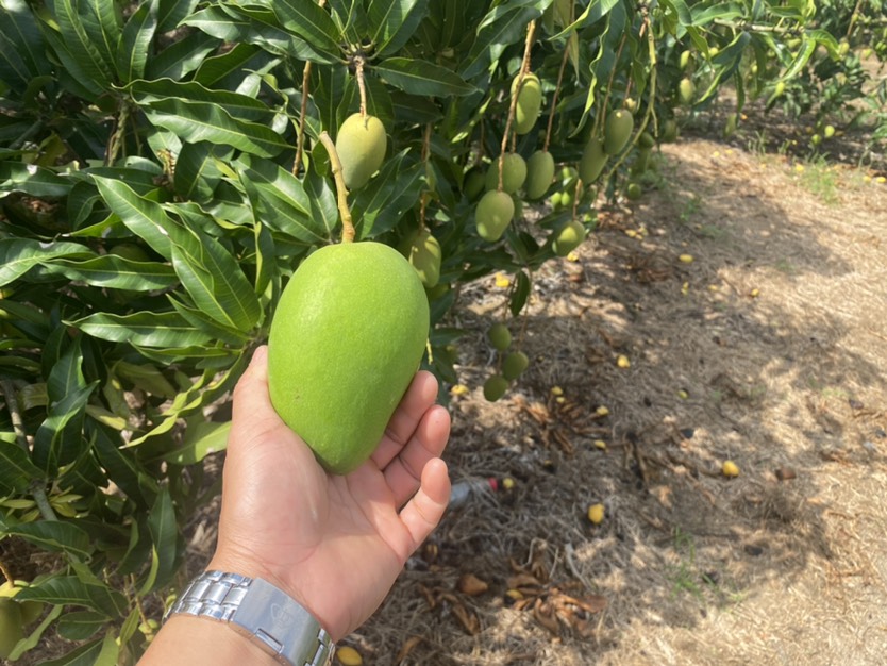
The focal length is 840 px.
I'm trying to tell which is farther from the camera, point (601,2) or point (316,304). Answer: point (601,2)
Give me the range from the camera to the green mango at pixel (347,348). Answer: 42.8 cm
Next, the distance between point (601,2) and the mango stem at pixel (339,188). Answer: 19.6 cm
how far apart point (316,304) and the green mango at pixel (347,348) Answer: 2.7 cm
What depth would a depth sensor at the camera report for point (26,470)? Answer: 49.1 cm
